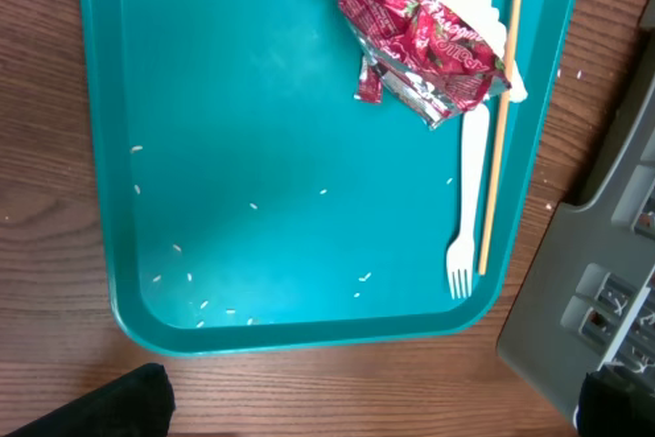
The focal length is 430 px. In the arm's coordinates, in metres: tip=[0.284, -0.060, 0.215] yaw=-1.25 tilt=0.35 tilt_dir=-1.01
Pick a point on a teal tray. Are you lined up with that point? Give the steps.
Teal tray: at (223, 71)
Spot straight below the gripper: (267, 171)
Error right in the image ≈ -0.021 m
Error up in the image ≈ 0.063 m
Image right, in the arm's axes = (cos(yaw), sin(yaw)) = (cos(-1.25), sin(-1.25)) = (0.315, -0.949)
Image up, in the arm's axes = (-sin(yaw), cos(yaw)) = (0.949, 0.315)
Move = error right × image right + error up × image up = -0.021 × (0.315, -0.949) + 0.063 × (0.949, 0.315) = (0.053, 0.040) m
New position = tip + move = (0.284, -0.060) + (0.053, 0.040) = (0.337, -0.020) m
Length of the move = √(0.053² + 0.040²) = 0.066 m
Lined up (within 0.02 m)? 0.066 ≥ 0.02, so no
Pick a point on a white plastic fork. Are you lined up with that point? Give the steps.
White plastic fork: at (456, 275)
Spot straight below the gripper: (267, 171)
Error right in the image ≈ 0.150 m
Error up in the image ≈ -0.098 m
Image right, in the arm's axes = (cos(yaw), sin(yaw)) = (cos(-1.25), sin(-1.25)) = (0.315, -0.949)
Image up, in the arm's axes = (-sin(yaw), cos(yaw)) = (0.949, 0.315)
Move = error right × image right + error up × image up = 0.150 × (0.315, -0.949) + (-0.098) × (0.949, 0.315) = (-0.046, -0.173) m
New position = tip + move = (0.284, -0.060) + (-0.046, -0.173) = (0.238, -0.233) m
Length of the move = √((-0.046)² + (-0.173)²) = 0.179 m
Lined up (within 0.02 m)? 0.179 ≥ 0.02, so no
